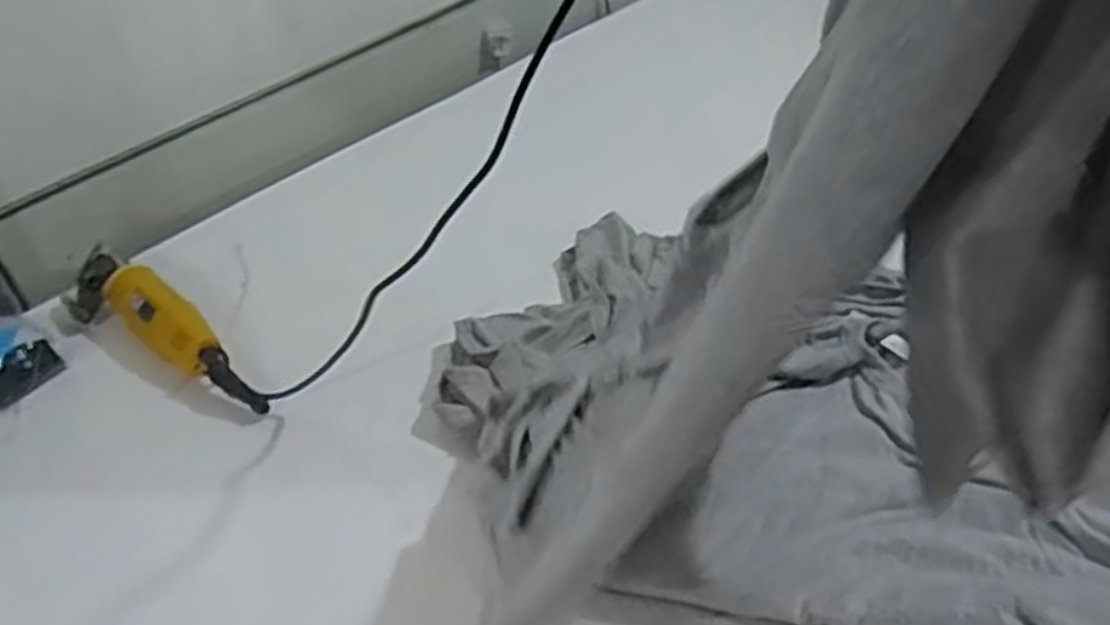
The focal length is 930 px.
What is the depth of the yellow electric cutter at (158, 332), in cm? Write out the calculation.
Edges: (62, 297), (269, 404)
True span parallel to the image plane ≈ 25.7 cm
Apparent span = sqrt((269 - 62)^2 + (404 - 297)^2) = 233 px
Depth = focal length * true span / apparent span = 930 * 25.7 / 233 = 102.6 cm
